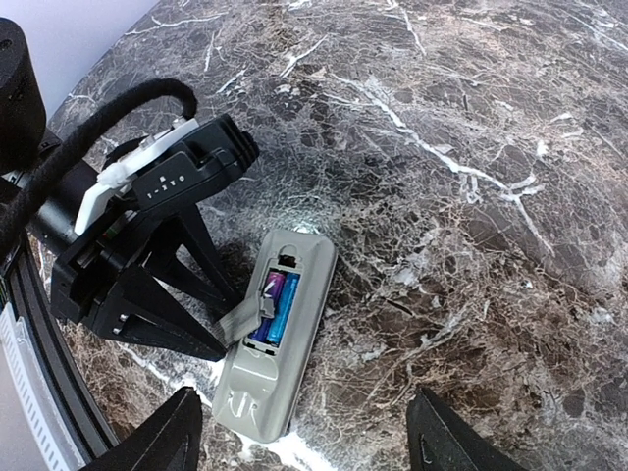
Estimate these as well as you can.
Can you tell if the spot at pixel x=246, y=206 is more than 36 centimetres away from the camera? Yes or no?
No.
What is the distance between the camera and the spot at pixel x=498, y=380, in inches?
6.2 inches.
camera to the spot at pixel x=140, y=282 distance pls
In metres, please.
0.150 metres.
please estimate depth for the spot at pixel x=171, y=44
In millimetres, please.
413 millimetres.
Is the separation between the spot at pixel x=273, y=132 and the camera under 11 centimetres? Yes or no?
No.
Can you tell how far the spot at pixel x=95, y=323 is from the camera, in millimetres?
154 millimetres.
